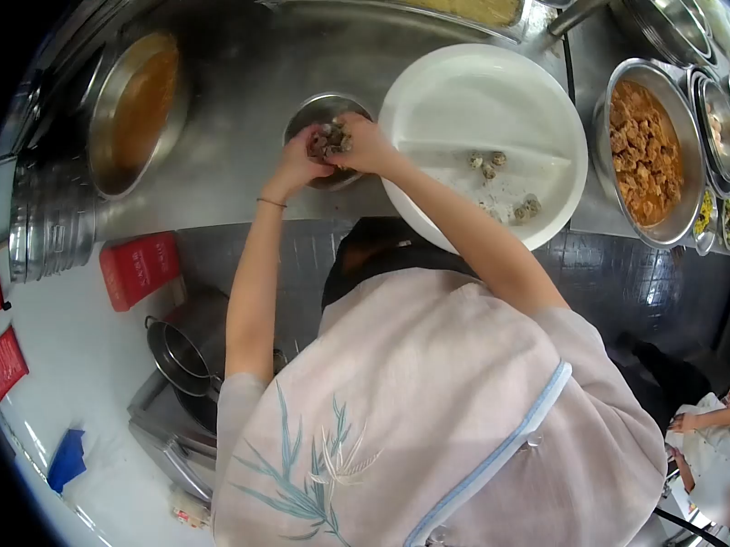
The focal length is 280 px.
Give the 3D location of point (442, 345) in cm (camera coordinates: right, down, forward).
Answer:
(6.4, 6.0, 22.2)

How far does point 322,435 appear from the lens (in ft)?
0.613

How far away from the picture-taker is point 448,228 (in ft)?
1.039

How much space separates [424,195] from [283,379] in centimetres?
24.8

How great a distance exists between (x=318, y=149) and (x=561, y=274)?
1503 mm

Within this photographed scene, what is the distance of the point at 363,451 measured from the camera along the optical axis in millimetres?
165

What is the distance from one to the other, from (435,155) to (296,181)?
0.256 m

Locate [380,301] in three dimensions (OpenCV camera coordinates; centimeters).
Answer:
(1.5, 2.9, 28.4)

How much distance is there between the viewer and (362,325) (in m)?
0.266

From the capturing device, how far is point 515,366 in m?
0.159

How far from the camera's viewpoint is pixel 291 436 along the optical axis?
19.1 centimetres

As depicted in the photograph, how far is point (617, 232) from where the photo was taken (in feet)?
1.470

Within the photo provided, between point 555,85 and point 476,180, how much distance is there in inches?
9.85

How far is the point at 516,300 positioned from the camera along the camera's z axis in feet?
0.903

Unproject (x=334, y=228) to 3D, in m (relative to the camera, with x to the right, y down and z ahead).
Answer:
(-0.151, -0.216, 1.343)

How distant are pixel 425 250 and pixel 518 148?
26.3 cm

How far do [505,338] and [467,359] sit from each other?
1.32 inches

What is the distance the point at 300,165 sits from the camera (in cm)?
36.6
